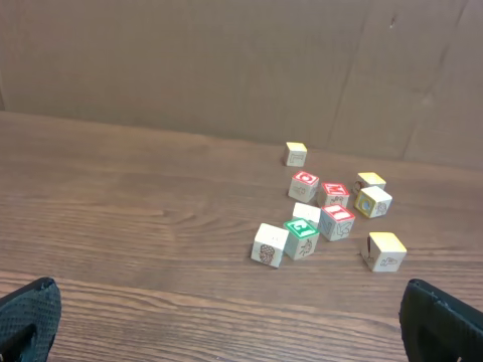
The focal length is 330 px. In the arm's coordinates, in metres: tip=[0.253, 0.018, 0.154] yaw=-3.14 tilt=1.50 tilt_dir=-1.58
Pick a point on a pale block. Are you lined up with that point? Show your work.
Pale block: pixel (382, 252)
Spot straight below the gripper: below the image
Gap right in the image: about 0.179 m
Gap up in the image: about 0.190 m
Image right, in the arm's axes = (cos(yaw), sin(yaw)) = (cos(-3.14), sin(-3.14)) = (-1.000, -0.002)
Image up, in the arm's axes = (-sin(yaw), cos(yaw)) = (0.002, -1.000)
Move = gap right * image right + gap up * image up = 0.179 * (-1.000, -0.002) + 0.190 * (0.002, -1.000) = (-0.179, -0.190) m
New position = tip + move = (0.253, 0.018) + (-0.179, -0.190) = (0.074, -0.172) m
Distance to move = sqrt((-0.179)^2 + (-0.190)^2) = 0.261 m
Lined up (within 0.02 m)? 0.261 >= 0.02, so no
